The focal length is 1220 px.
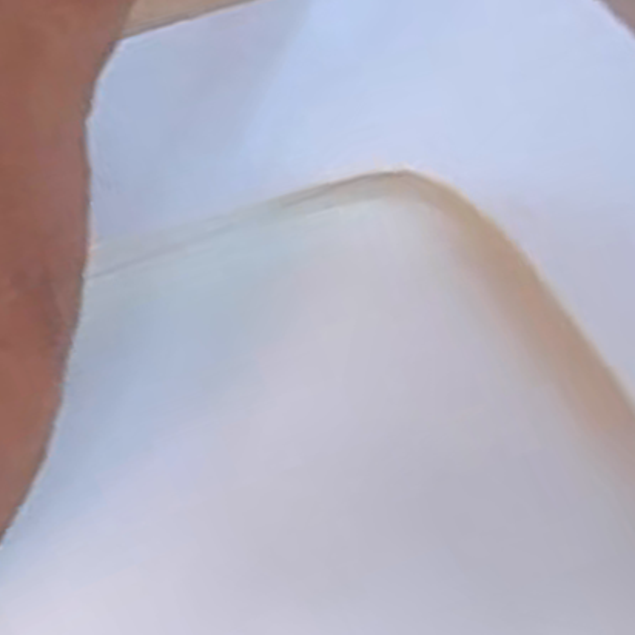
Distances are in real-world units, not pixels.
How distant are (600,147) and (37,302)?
0.176m

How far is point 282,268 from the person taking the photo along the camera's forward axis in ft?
0.855

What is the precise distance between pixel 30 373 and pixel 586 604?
10.5 cm

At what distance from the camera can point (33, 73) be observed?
0.632ft

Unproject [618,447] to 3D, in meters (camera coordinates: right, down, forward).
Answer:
(0.057, 0.025, 0.229)

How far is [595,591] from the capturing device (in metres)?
0.218

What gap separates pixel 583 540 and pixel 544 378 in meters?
0.034

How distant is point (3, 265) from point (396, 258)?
3.75 inches

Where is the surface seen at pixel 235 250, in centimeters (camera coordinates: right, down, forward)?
(-1.7, -1.4, 26.4)

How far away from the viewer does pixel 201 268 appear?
261 millimetres

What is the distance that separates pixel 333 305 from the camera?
25.5cm

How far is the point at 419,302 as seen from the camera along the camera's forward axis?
0.254 meters

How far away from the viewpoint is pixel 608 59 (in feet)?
1.007

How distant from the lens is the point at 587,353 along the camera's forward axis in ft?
0.785

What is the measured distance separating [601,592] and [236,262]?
0.102m

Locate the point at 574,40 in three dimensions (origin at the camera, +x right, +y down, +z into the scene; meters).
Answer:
(0.066, -0.071, 0.314)

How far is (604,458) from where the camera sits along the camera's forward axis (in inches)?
9.03
